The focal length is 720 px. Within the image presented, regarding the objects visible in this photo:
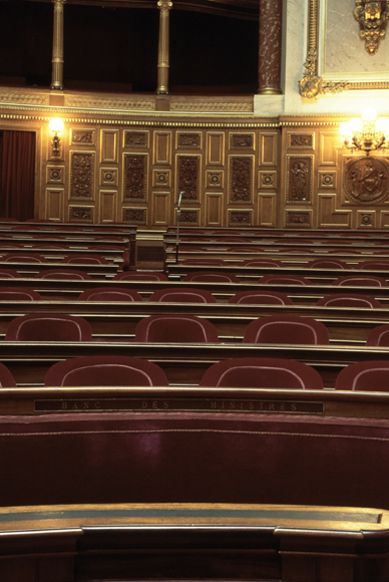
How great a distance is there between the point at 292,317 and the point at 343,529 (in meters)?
3.14

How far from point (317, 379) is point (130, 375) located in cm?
77

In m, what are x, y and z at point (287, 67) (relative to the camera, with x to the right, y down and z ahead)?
(2.00, -4.80, 15.43)

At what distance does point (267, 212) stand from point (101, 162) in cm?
384

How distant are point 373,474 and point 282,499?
1.00ft

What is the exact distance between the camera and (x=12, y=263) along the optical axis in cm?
734

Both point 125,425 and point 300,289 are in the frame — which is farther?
point 300,289

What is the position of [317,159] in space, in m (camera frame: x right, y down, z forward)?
(2.63, -2.82, 15.43)

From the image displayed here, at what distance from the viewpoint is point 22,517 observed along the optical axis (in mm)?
1376

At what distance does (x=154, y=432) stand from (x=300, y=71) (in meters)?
14.1

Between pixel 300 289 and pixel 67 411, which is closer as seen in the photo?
pixel 67 411

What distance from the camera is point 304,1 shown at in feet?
49.7

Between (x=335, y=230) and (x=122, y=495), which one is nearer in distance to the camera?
(x=122, y=495)

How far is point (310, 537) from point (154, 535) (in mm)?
279

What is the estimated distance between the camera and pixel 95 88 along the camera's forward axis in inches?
712

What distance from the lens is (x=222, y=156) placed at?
16.0m

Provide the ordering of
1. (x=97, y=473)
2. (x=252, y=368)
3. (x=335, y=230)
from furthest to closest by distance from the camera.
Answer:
1. (x=335, y=230)
2. (x=252, y=368)
3. (x=97, y=473)

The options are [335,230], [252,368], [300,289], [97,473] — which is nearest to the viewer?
[97,473]

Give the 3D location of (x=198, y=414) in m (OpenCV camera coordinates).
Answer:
(0.01, 0.42, 2.47)

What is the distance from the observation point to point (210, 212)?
53.0 feet

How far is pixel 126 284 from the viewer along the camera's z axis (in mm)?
6141

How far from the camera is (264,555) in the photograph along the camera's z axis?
135 cm

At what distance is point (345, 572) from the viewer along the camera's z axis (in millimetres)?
1308
